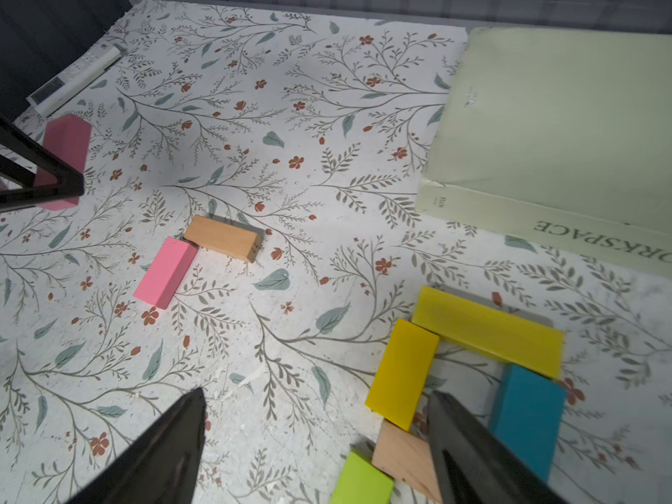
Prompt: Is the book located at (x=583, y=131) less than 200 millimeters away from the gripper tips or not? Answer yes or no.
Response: no

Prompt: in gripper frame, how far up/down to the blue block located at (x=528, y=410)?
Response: down: 69 millimeters

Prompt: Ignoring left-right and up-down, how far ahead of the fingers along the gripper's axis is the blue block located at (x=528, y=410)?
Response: ~49 millimeters

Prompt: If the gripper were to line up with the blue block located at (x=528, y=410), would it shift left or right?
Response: right

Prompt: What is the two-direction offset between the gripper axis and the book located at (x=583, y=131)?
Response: right: 192 millimeters; up: 67 millimeters

